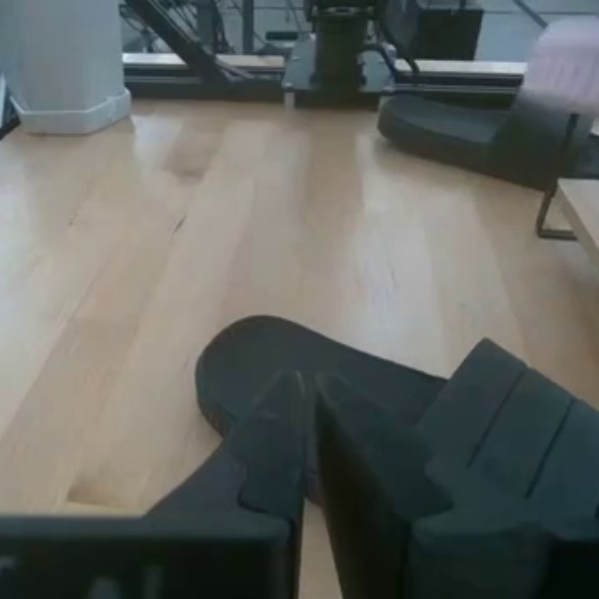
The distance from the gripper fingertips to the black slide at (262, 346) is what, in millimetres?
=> roughly 197 millimeters
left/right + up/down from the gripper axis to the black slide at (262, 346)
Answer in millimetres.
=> left: 5 millimeters, then down: 65 millimeters
